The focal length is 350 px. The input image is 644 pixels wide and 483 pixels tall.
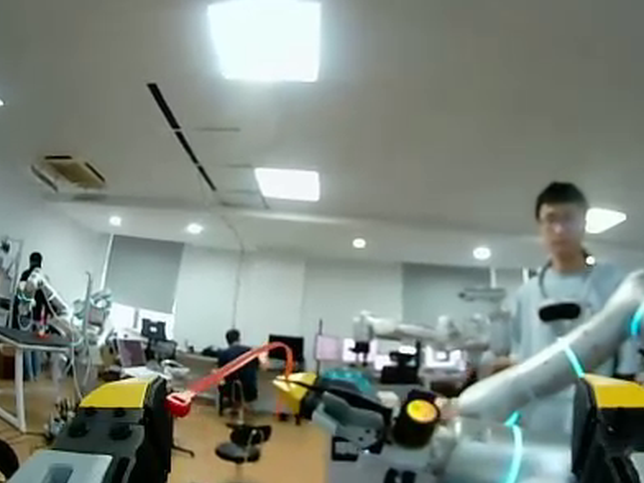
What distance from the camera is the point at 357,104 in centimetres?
219.9

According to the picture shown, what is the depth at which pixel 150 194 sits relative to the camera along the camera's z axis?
4000 millimetres

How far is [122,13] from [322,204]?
9.395ft

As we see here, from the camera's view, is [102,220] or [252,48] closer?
[252,48]

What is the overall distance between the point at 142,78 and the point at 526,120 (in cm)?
270.1

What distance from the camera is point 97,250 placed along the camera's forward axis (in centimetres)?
569.2

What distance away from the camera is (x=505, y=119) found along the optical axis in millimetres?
2083

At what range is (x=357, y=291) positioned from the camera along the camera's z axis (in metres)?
5.093

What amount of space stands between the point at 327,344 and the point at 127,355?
301.9 cm

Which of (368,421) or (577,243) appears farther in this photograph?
(577,243)

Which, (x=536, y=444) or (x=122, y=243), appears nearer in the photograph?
(x=536, y=444)

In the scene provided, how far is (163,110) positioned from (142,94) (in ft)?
0.757

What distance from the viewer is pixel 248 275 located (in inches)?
208.33

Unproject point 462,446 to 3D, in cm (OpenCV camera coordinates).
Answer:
(14.9, 23.5, 32.2)

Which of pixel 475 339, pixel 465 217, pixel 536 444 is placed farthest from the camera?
pixel 465 217

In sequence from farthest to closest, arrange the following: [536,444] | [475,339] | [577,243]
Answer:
[475,339], [577,243], [536,444]

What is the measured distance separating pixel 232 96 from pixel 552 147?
245.8 cm

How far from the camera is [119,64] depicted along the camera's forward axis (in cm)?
183.3

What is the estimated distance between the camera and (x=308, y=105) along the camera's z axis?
7.430ft

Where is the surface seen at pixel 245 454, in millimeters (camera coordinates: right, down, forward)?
(-530, 1331, 1875)

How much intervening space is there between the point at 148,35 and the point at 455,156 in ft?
8.078

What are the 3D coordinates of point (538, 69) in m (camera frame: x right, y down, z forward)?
(1.221, -1.013, 1.560)

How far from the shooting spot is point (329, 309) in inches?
197.64
